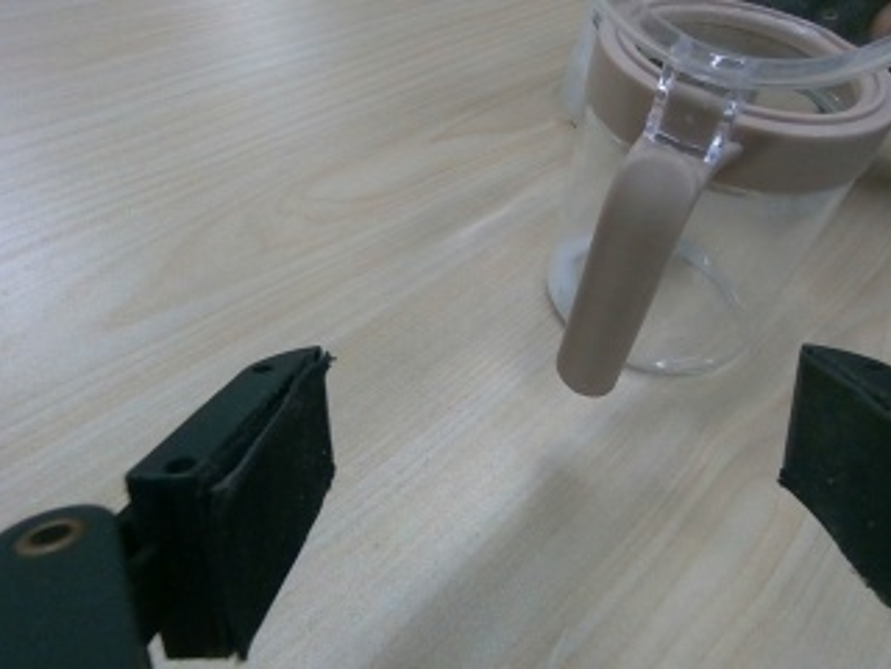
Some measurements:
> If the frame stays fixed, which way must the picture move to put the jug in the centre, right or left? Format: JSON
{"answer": "left"}
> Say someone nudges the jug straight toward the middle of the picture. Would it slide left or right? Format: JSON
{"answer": "left"}
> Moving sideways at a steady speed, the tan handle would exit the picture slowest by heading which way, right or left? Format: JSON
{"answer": "left"}
